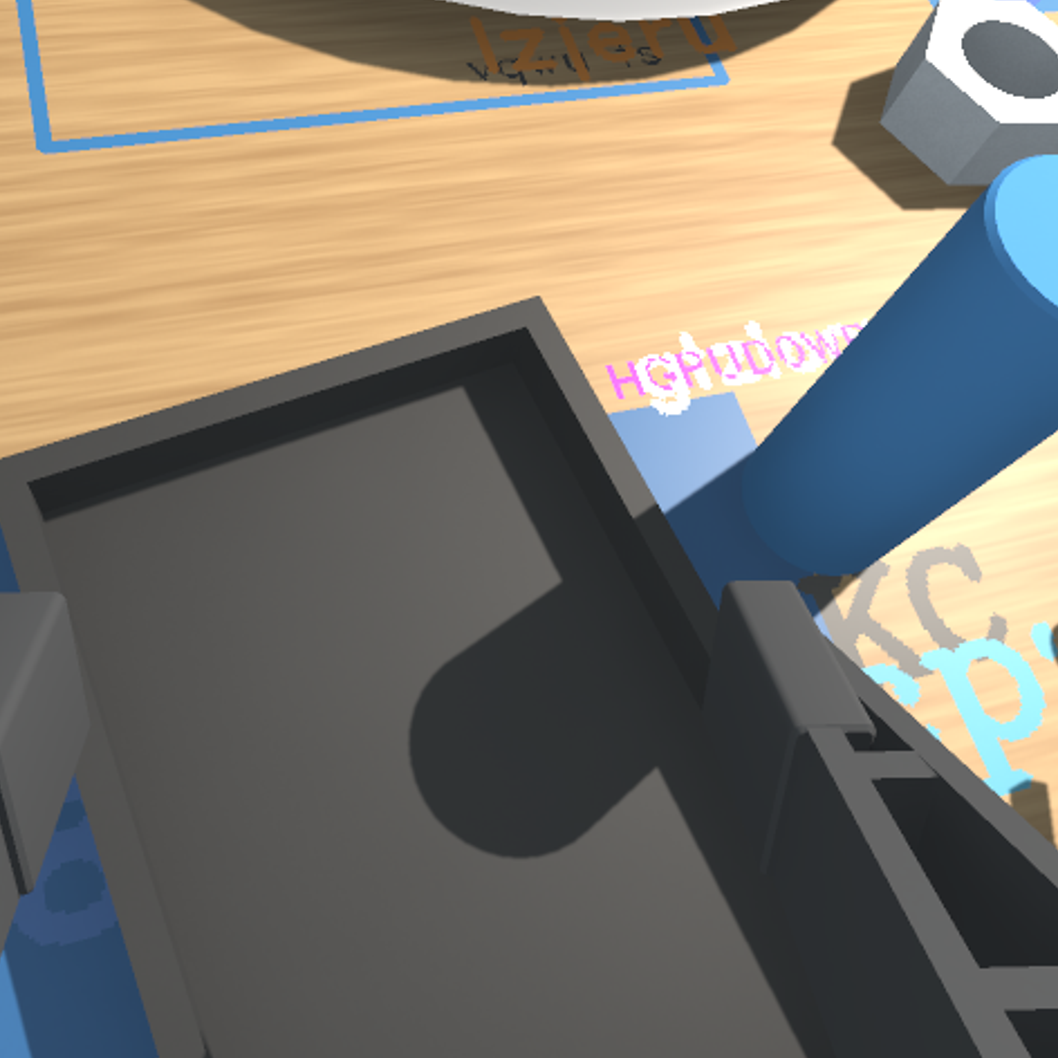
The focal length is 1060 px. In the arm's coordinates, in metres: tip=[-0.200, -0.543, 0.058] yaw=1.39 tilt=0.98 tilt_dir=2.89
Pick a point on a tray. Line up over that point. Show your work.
Tray: at (409, 727)
Spot straight below the gripper: (359, 760)
Offset right in the picture ≈ 0.008 m
Offset up in the picture ≈ 0.006 m
Picture right, in the arm's axes = (cos(yaw), sin(yaw)) = (cos(1.39), sin(1.39)) = (0.180, 0.984)
Picture up, in the arm's axes = (-sin(yaw), cos(yaw)) = (-0.984, 0.180)
Move = offset right * picture right + offset up * picture up = 0.008 * (0.180, 0.984) + 0.006 * (-0.984, 0.180) = (-0.004, 0.009) m
Goal = tip + move = (-0.200, -0.543) + (-0.004, 0.009) = (-0.204, -0.534) m
Distance to move = sqrt((-0.004)^2 + 0.009^2) = 0.010 m
Lined up before the move (within 0.02 m)? 0.010 < 0.02, so yes
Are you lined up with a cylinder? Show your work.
Cylinder: at (924, 388)
Spot straight below the gripper: (359, 760)
Offset right in the picture ≈ 0.075 m
Offset up in the picture ≈ 0.041 m
Picture right, in the arm's axes = (cos(yaw), sin(yaw)) = (cos(1.39), sin(1.39)) = (0.180, 0.984)
Picture up, in the arm's axes = (-sin(yaw), cos(yaw)) = (-0.984, 0.180)
Move = offset right * picture right + offset up * picture up = 0.075 * (0.180, 0.984) + 0.041 * (-0.984, 0.180) = (-0.027, 0.081) m
Goal = tip + move = (-0.200, -0.543) + (-0.027, 0.081) = (-0.227, -0.462) m
Distance to move = sqrt((-0.027)^2 + 0.081^2) = 0.085 m
Lined up (within 0.02 m)? 0.085 >= 0.02, so no
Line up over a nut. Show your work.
Nut: at (962, 106)
Spot straight below the gripper: (359, 760)
Offset right in the picture ≈ 0.131 m
Offset up in the picture ≈ 0.139 m
Picture right, in the arm's axes = (cos(yaw), sin(yaw)) = (cos(1.39), sin(1.39)) = (0.180, 0.984)
Picture up, in the arm's axes = (-sin(yaw), cos(yaw)) = (-0.984, 0.180)
Move = offset right * picture right + offset up * picture up = 0.131 * (0.180, 0.984) + 0.139 * (-0.984, 0.180) = (-0.113, 0.154) m
Goal = tip + move = (-0.200, -0.543) + (-0.113, 0.154) = (-0.313, -0.389) m
Distance to move = sqrt((-0.113)^2 + 0.154^2) = 0.191 m
Lined up before the move (within 0.02 m)? 0.191 >= 0.02, so no
